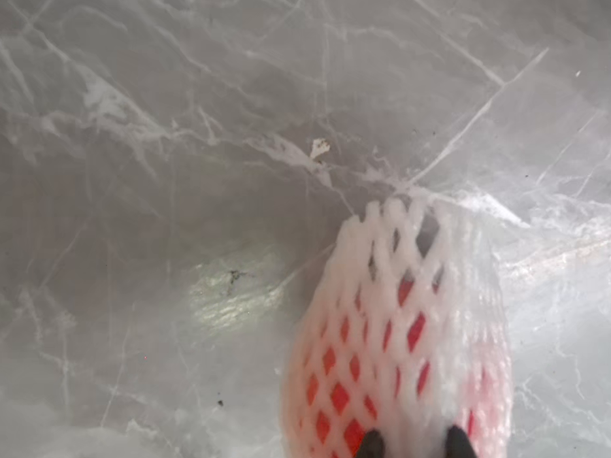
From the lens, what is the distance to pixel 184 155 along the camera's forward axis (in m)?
0.162

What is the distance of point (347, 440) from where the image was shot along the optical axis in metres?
0.115

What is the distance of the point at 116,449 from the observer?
0.187 meters

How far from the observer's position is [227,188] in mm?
163

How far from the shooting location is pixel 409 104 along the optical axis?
151 mm

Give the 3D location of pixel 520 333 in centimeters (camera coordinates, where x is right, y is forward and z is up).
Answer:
(8.7, 16.5, -4.0)

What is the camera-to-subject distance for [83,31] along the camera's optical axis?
156 millimetres

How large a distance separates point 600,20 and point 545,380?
136 millimetres

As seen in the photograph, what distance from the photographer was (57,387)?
18.3 cm

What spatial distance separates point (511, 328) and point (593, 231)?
0.162 feet

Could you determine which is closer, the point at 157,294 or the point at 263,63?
the point at 263,63

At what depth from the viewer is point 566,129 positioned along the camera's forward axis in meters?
0.146

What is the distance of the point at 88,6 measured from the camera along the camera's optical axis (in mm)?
155

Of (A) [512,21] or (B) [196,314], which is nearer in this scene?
(A) [512,21]

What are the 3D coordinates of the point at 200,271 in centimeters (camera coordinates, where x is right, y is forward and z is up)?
(-3.4, 17.0, -1.4)

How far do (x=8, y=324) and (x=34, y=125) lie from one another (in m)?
0.064

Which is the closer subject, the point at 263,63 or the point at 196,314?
the point at 263,63

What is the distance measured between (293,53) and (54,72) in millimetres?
73

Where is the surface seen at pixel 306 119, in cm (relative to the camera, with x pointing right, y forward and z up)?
(0.2, 15.5, 3.6)

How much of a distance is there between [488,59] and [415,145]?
0.039m

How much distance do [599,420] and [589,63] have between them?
142mm
